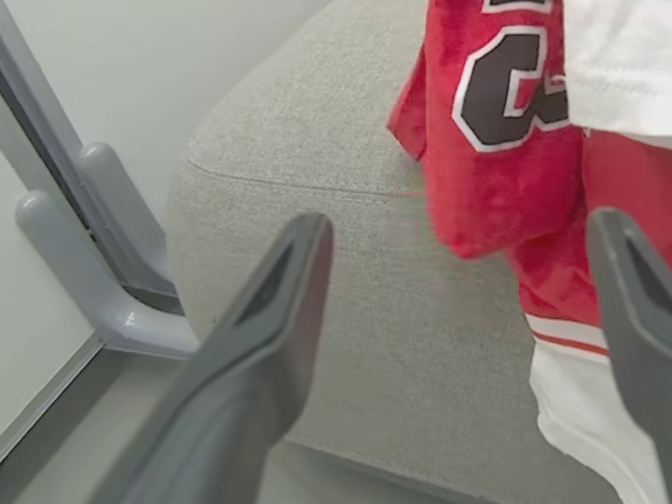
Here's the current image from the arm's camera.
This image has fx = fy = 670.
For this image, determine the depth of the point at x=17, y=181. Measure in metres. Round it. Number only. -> 0.66
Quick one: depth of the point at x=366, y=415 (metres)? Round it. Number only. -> 0.43
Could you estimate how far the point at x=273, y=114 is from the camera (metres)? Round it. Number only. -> 0.42
